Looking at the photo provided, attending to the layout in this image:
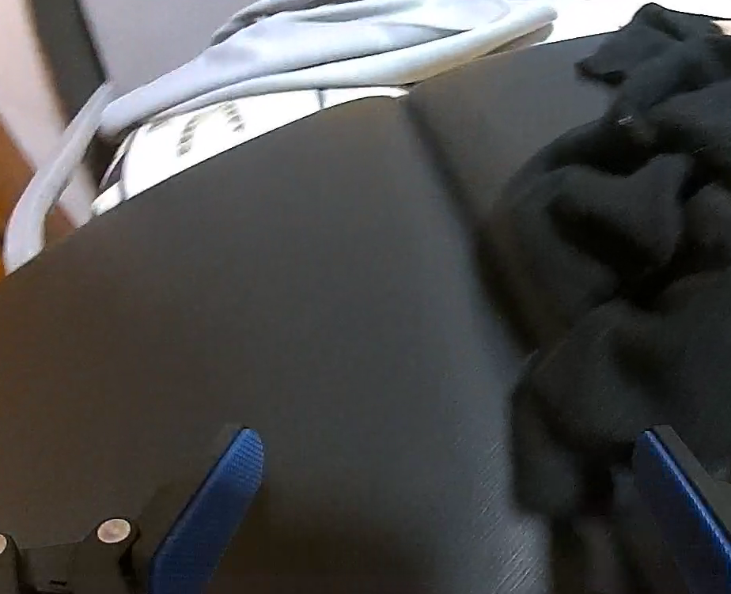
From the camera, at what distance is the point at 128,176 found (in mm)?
705

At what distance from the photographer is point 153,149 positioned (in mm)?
718

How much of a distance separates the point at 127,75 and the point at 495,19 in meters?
0.720

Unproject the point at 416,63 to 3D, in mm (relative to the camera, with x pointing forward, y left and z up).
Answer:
(623, -62, 325)

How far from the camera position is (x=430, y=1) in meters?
0.716

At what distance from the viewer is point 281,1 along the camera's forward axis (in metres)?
0.730

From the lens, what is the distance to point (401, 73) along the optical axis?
0.631 metres

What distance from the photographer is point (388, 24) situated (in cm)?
69.2

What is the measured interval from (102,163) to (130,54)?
22.5cm

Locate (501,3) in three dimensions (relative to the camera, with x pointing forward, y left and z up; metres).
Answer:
(0.626, -0.191, 0.450)

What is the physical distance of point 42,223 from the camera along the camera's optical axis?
25.07 inches

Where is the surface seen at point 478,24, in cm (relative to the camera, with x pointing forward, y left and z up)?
(62.3, -15.3, 40.1)

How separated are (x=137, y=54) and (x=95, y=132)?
0.173 meters

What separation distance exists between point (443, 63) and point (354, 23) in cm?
20.2

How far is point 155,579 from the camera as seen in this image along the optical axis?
0.217 ft

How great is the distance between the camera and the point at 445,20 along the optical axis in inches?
25.77
